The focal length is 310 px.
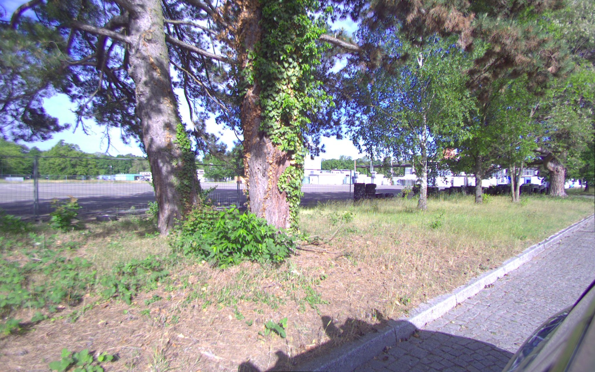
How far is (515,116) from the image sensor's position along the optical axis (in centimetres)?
1581

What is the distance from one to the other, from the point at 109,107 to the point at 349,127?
8679 mm

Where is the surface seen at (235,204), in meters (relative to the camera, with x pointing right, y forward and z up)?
(-0.80, 4.24, -0.29)

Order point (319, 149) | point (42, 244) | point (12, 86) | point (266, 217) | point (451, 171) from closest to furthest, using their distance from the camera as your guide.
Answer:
point (266, 217), point (42, 244), point (12, 86), point (319, 149), point (451, 171)

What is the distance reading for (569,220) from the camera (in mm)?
11054

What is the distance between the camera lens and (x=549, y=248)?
739cm

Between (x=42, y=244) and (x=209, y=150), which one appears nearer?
(x=42, y=244)

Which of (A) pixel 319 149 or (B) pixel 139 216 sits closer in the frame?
(B) pixel 139 216

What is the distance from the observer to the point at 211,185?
10.9 m

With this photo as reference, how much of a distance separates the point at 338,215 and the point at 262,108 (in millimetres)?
5477

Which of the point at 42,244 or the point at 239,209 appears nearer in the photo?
the point at 239,209

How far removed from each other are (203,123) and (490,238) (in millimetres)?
9200

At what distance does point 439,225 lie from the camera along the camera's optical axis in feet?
24.2

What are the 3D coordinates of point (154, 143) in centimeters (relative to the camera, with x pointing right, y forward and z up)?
(-258, 572, 69)

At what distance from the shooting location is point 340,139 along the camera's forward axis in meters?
12.7

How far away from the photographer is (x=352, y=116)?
11212 millimetres

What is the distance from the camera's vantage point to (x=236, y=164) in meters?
5.14

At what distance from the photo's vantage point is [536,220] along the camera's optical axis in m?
9.83

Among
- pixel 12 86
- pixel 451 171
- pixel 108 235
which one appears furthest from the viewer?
pixel 451 171

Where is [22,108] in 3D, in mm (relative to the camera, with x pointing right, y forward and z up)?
(-8043, 9140, 2121)

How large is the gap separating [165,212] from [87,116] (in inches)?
316

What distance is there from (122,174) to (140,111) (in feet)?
19.5

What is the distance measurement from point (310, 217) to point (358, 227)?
1974 mm
